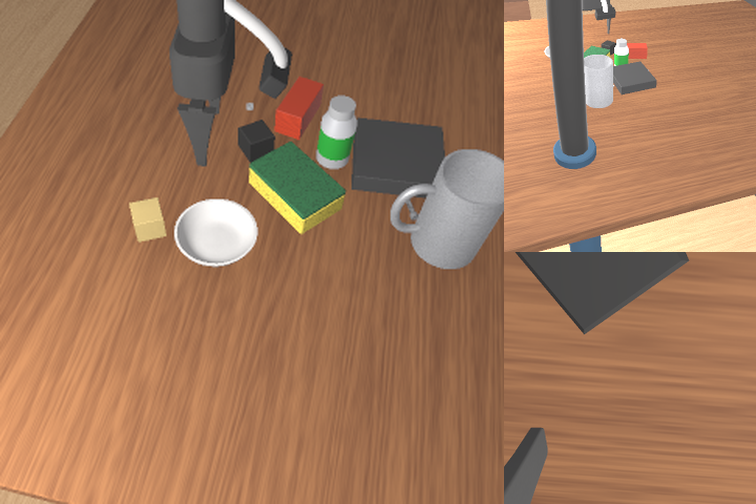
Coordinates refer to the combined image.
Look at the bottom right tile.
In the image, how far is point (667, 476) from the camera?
166 millimetres

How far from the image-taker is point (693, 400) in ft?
0.48

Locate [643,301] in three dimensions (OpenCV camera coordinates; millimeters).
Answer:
(5, -27, 128)

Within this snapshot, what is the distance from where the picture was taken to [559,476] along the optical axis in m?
0.17

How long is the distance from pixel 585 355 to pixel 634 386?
0.075 ft

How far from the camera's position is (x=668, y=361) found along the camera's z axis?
13.8 cm

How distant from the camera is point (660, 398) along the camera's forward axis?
146 mm

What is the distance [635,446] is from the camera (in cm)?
15.9

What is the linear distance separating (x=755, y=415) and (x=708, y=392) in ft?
0.08

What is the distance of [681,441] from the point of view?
0.16 m

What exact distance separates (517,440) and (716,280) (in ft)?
0.35

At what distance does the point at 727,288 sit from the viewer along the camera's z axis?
123 millimetres

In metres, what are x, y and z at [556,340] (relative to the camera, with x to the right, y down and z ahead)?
(-0.028, -0.014, 0.137)
